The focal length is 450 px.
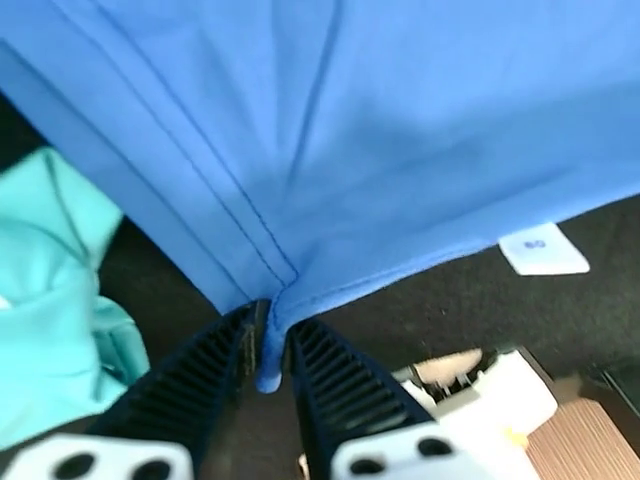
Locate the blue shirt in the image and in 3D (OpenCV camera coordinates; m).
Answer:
[400, 131], at (0.027, -0.030, 0.134)

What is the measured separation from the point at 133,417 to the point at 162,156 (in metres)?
0.07

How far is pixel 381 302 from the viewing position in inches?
7.32

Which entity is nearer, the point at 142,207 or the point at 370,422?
the point at 370,422

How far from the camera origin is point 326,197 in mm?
137

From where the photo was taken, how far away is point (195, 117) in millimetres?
121

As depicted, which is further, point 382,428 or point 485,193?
point 485,193

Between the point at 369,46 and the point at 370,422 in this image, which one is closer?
the point at 370,422

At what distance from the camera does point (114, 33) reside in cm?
11.0

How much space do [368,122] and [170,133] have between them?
0.181 feet

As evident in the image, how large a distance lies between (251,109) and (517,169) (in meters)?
0.08

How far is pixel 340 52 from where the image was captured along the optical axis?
120 mm

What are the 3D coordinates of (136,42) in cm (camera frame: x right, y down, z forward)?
(-4.2, -4.7, 11.1)

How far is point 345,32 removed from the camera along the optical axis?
0.386 ft

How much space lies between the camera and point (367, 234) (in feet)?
0.45

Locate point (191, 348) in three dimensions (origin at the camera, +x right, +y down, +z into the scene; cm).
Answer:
(-2.6, 2.6, 10.2)

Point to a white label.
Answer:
[542,251]

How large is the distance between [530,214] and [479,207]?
0.01m

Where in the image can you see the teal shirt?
(50, 301)

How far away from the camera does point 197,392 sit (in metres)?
0.09
